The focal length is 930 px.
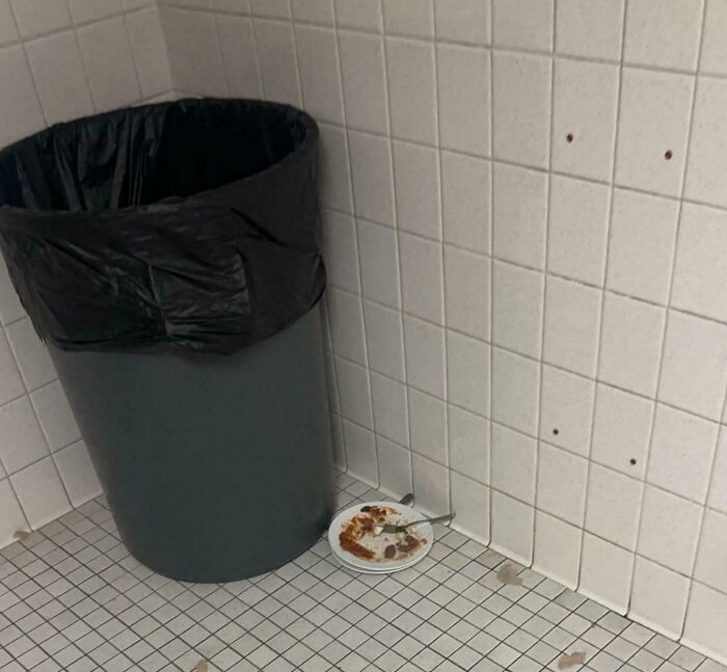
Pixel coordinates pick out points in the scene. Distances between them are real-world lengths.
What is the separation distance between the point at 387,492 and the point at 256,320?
55 cm

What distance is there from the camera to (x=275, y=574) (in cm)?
147

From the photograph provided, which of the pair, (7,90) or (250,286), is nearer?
(250,286)

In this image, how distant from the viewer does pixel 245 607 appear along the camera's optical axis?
1.42 metres

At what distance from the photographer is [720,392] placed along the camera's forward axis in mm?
1091

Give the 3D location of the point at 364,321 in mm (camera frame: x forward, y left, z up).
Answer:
(1479, -1, 23)

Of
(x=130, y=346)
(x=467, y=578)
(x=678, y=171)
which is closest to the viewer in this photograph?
(x=678, y=171)

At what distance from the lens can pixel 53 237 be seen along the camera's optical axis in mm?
1099

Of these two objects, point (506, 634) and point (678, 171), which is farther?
point (506, 634)

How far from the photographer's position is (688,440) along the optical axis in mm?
1150

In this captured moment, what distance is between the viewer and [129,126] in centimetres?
143

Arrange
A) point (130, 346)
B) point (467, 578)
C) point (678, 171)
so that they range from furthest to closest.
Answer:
1. point (467, 578)
2. point (130, 346)
3. point (678, 171)

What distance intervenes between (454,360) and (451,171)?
0.97ft

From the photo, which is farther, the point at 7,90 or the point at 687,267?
the point at 7,90

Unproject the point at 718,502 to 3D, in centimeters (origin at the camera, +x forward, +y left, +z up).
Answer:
(116, -44, -21)

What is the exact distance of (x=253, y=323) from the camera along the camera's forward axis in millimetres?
1195

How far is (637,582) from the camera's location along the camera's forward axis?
51.5 inches

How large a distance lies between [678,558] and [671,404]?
238 millimetres

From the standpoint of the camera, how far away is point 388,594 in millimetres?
1415

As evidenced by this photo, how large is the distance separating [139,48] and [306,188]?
49 cm

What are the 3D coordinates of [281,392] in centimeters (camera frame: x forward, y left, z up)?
(133, 12, -8)

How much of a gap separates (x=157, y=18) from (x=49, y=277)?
1.91ft

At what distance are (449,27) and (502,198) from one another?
0.22 m
